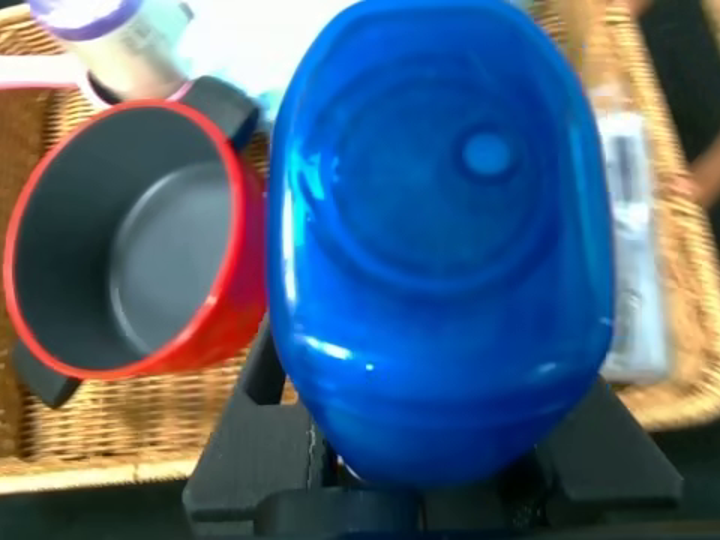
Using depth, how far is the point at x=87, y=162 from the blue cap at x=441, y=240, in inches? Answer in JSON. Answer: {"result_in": 11.4}
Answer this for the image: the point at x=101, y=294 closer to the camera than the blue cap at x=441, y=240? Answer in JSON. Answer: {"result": false}
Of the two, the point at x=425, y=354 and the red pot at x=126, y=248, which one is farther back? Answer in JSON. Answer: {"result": "red pot at x=126, y=248"}
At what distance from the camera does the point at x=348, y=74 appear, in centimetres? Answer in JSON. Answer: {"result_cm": 6.1}
